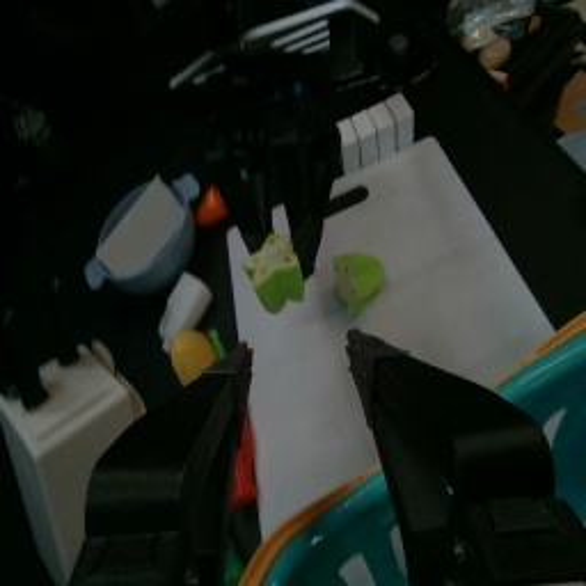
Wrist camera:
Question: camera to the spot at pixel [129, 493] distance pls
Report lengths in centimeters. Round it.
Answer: approximately 7 centimetres

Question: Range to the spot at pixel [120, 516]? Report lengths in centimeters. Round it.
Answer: approximately 7 centimetres

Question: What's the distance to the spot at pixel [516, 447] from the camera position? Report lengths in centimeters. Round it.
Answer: approximately 7 centimetres

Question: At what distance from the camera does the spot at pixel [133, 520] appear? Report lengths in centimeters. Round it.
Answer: approximately 7 centimetres

